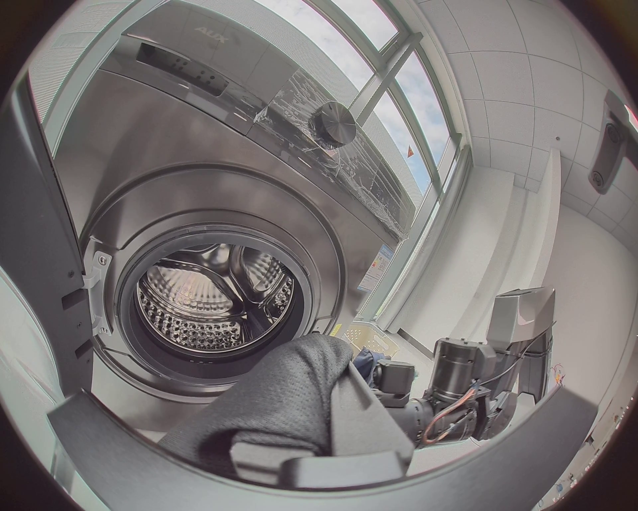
[request] How far from the camera would you say the spot at (x=174, y=357) is?
[reply] 243 mm
[request] Please report the distance between the lens and the spot at (x=202, y=295).
[reply] 474 mm
[request] Does the spot at (x=319, y=312) sit beyond the 200 mm mark from the camera? (yes/no)
[reply] yes
[request] I'd like the distance from the camera to the spot at (x=459, y=170).
[reply] 1681 mm
[request] depth of the spot at (x=464, y=158) relative to the spot at (x=370, y=259), how much more
[reply] 1284 mm
[request] how far away is the spot at (x=459, y=170) from the spot at (x=202, y=295)
[reply] 2776 mm
[request] From the spot at (x=370, y=259), how far is the spot at (x=464, y=158)?
[reply] 2561 mm
[request] Range to the spot at (x=362, y=180)?
[reply] 248 mm
